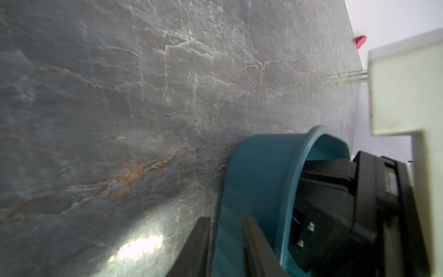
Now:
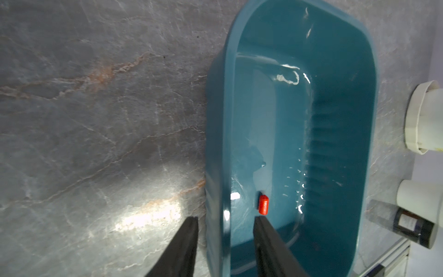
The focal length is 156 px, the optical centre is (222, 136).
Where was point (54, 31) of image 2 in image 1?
[88, 129]
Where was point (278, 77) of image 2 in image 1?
hidden
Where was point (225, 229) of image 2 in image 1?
moved
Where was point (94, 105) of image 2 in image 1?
[114, 213]
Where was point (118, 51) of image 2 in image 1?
[155, 147]
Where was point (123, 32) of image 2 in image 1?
[164, 126]
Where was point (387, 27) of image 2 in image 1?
[337, 117]
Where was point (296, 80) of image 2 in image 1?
hidden
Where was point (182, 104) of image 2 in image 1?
[204, 195]
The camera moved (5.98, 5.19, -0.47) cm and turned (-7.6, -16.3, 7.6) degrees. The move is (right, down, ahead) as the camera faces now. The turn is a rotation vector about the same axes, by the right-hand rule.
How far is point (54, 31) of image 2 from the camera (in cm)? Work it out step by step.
Same point in image 1: (88, 129)
Lens distortion: small, but non-square pixels can throw off triangulation
Depth ≈ 9.3 cm
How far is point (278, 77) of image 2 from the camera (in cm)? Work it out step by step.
Same point in image 1: hidden, so can't triangulate
Depth ≈ 16.3 cm
